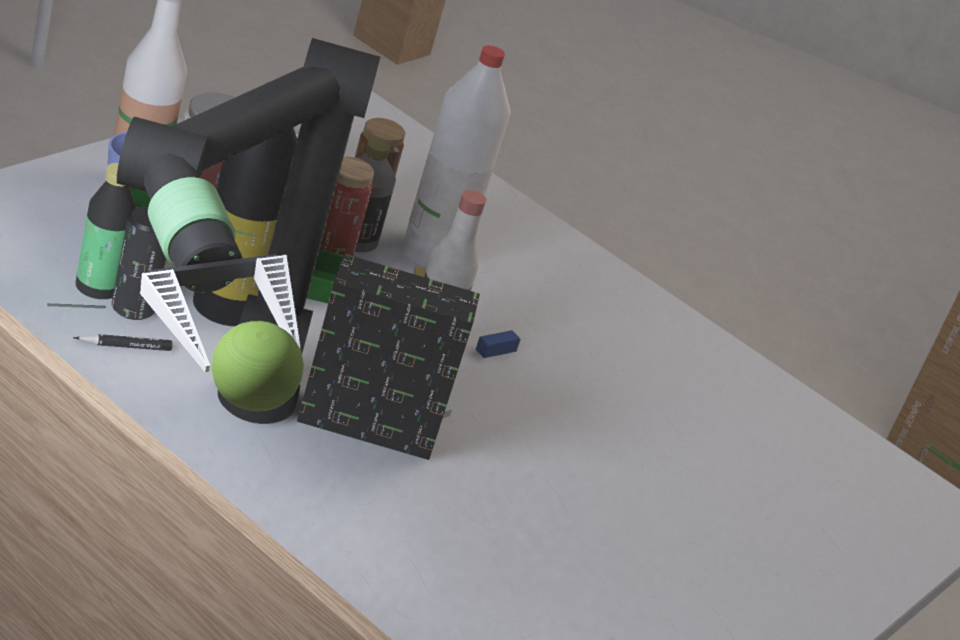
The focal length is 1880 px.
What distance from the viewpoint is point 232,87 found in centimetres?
421.8

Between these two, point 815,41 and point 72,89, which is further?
point 815,41

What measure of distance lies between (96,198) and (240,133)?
35.7 centimetres

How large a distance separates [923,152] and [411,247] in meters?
2.723

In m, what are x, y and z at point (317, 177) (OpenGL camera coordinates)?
(-0.176, 0.155, -2.038)

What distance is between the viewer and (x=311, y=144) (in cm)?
202.7

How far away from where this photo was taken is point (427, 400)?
6.988ft

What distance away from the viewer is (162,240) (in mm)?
1791

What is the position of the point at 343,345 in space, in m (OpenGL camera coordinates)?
(-0.153, -0.029, -2.104)

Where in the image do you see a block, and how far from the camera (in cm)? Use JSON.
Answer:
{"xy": [498, 344], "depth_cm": 237.2}

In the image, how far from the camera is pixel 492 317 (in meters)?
2.455

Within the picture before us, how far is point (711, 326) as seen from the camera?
2580 millimetres

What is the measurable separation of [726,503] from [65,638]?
80.0 centimetres

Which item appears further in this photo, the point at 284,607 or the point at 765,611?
the point at 765,611

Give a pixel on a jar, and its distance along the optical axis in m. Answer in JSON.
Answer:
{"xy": [348, 207], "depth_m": 2.382}

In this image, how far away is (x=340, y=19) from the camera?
464.1 centimetres

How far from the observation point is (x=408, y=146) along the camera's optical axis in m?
2.766

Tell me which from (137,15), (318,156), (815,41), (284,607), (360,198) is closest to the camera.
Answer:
(284,607)

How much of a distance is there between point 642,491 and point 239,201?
58.6 centimetres
